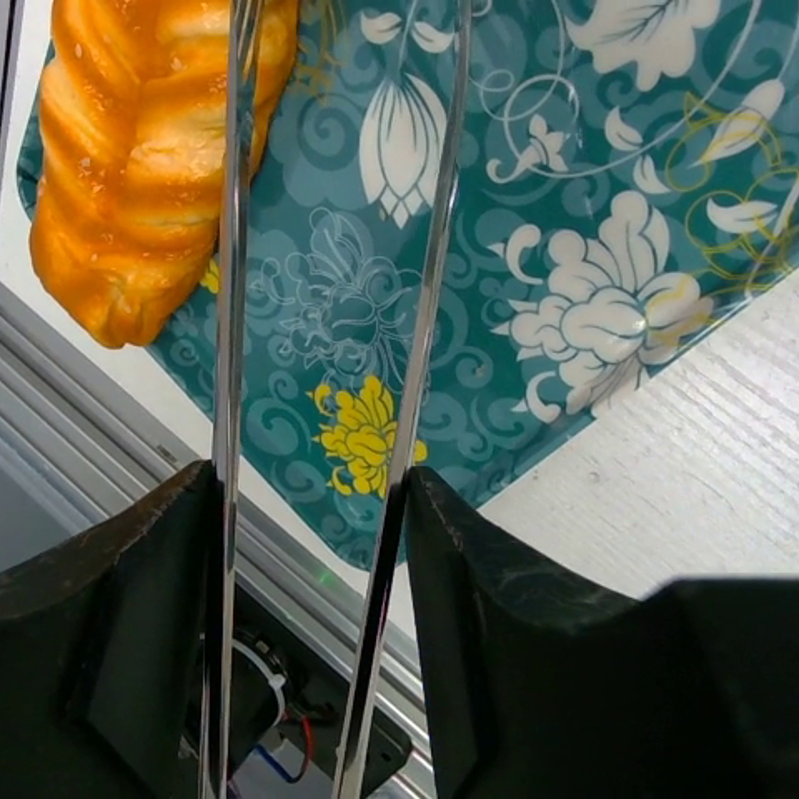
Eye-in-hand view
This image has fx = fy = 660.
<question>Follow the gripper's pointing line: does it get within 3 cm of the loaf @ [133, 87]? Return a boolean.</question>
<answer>False</answer>
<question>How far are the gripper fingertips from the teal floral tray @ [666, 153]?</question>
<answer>roughly 14.4 cm</answer>
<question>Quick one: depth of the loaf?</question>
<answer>The camera is 24.4 cm from the loaf.</answer>
